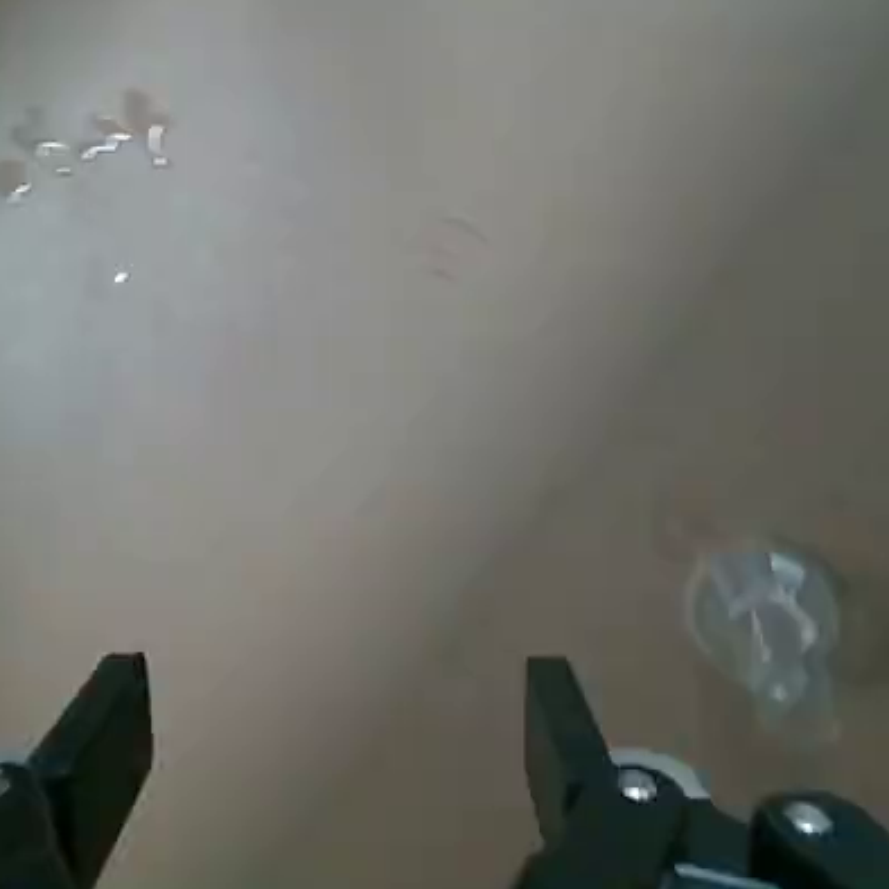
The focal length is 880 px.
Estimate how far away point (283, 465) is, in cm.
60.6
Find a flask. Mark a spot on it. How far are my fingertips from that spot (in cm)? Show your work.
Where the fingertips would meet: pixel (341, 681), depth ≈ 15.6 cm
Flask: pixel (763, 623), depth ≈ 52.7 cm
Ahead = object depth − fingertip depth = 52.7 − 15.6 = 37.1 cm
Right of the fingertips ≈ 23.6 cm
Down from the fingertips ≈ 9.6 cm
Distance = √(ahead² + right² + down²) = √(37.1² + 23.6² + 9.6²) = 45.0 cm
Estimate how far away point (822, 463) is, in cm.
51.2
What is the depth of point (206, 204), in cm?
60.9
